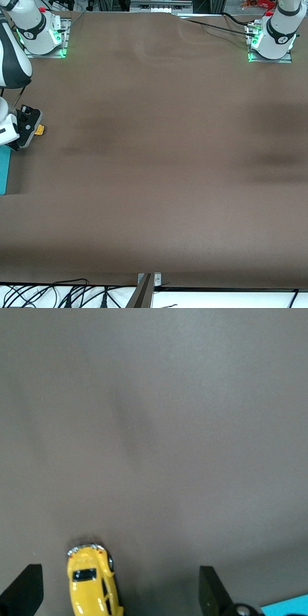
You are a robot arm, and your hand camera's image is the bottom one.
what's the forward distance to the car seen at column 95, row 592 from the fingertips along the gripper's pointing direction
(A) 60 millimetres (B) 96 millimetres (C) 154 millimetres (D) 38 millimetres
(B)
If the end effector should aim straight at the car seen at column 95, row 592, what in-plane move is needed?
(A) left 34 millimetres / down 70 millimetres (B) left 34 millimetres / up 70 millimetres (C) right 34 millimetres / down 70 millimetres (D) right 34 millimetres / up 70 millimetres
(A)
